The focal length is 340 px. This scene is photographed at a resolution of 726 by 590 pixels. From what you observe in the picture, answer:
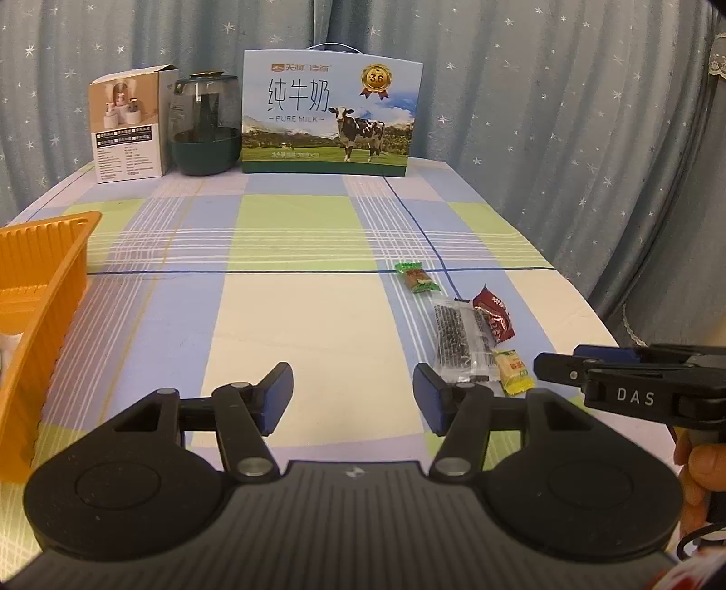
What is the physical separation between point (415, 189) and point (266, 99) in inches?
10.56

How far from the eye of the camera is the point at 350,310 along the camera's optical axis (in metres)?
0.28

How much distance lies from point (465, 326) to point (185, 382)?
20.8 centimetres

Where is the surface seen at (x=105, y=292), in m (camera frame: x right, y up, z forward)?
(-0.233, -0.005, 0.256)

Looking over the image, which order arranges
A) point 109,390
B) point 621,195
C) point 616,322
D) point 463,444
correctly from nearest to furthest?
1. point 463,444
2. point 109,390
3. point 621,195
4. point 616,322

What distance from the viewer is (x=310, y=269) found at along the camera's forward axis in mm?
319

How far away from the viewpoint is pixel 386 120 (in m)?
0.48

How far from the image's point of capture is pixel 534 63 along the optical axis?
584mm

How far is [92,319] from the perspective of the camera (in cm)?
22.9

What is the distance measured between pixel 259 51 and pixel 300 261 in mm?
329

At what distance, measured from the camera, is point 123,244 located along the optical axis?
0.32 m

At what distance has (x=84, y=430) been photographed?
155mm

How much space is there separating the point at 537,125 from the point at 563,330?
71.0cm

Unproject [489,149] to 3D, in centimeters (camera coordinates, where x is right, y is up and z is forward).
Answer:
(33.0, 33.4, 73.2)

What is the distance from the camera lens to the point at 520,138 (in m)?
0.70

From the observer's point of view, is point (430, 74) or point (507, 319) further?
point (430, 74)

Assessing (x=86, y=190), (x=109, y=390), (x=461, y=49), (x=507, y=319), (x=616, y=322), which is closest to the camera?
(x=109, y=390)

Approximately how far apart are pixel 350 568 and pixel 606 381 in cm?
15.7

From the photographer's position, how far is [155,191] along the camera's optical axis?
1.397 ft

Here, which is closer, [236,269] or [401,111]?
[236,269]

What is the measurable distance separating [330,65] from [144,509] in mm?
523

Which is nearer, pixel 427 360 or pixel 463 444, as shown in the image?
pixel 463 444

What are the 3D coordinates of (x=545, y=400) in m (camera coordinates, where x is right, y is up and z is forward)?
(0.054, -0.032, 0.081)
